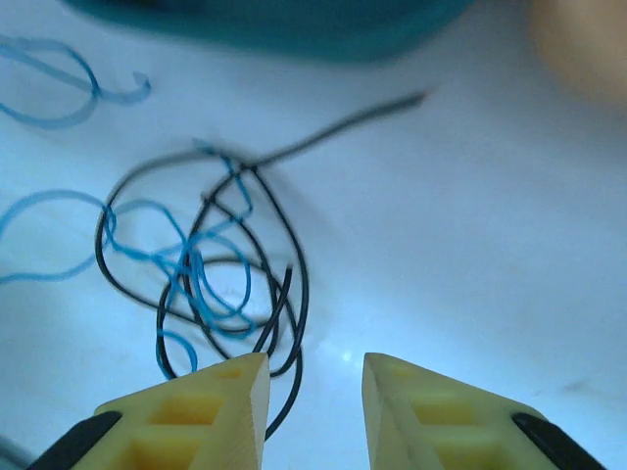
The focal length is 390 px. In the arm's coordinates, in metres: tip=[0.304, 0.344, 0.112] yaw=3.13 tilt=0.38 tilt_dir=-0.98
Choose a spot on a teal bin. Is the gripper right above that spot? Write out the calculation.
Teal bin: at (329, 29)
Going straight down, the gripper lands at: (360, 275)
Offset right in the picture: about -0.014 m
Offset up in the picture: about 0.110 m
Picture right, in the arm's axes = (cos(yaw), sin(yaw)) = (cos(3.13), sin(3.13)) = (-1.000, 0.012)
Picture up, in the arm's axes = (-sin(yaw), cos(yaw)) = (-0.012, -1.000)
Move = offset right * picture right + offset up * picture up = -0.014 * (-1.000, 0.012) + 0.110 * (-0.012, -1.000) = (0.013, -0.110) m
Target = tip + move = (0.304, 0.344) + (0.013, -0.110) = (0.317, 0.234) m
Length of the move = sqrt(0.013^2 + (-0.110)^2) = 0.111 m
Lined up (within 0.02 m)? 0.111 >= 0.02, so no
